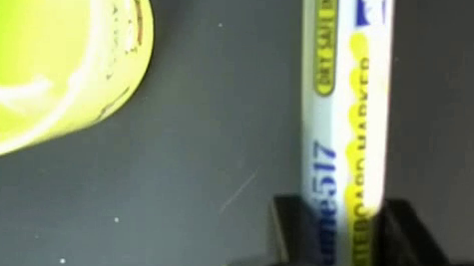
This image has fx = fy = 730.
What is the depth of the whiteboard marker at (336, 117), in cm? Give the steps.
Physical size ≈ 1.9 cm
Opposite edges: (300, 116), (387, 120)
Size in pixels = √((387 − 300)² + (120 − 116)²) = 87 px
Distance = focal length × physical size / size in pixels = 730 × 1.9 / 87 = 15.9 cm
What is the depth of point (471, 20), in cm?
29.2
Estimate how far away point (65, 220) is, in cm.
31.9
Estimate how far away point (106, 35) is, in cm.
21.9
